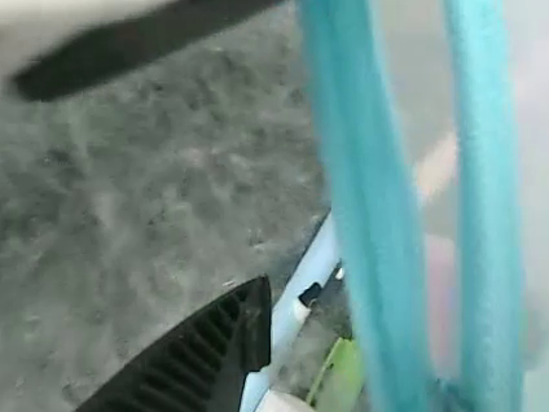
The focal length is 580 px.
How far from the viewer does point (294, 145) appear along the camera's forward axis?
0.20 m

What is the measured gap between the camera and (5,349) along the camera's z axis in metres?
0.18

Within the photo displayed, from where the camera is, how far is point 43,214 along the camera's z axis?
18.0 cm

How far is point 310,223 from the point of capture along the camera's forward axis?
0.644 feet

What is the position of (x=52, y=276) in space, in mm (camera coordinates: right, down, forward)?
(-66, 21, 181)

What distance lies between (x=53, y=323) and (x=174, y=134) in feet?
0.22

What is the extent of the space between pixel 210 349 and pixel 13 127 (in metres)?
0.11

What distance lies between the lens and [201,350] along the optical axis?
10.8cm

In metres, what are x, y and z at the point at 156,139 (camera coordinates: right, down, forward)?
(-0.037, -0.021, 0.187)

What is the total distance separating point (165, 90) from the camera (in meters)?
0.19

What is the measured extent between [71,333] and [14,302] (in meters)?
0.02

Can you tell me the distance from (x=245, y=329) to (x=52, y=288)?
8.6cm

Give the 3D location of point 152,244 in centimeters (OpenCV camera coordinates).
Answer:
(-3.8, 1.2, 18.6)

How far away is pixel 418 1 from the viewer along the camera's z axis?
20.5 cm

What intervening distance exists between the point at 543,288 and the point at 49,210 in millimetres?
175

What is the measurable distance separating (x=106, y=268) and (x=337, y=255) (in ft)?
0.24

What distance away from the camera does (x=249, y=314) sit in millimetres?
121

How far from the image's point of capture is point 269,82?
7.65 inches
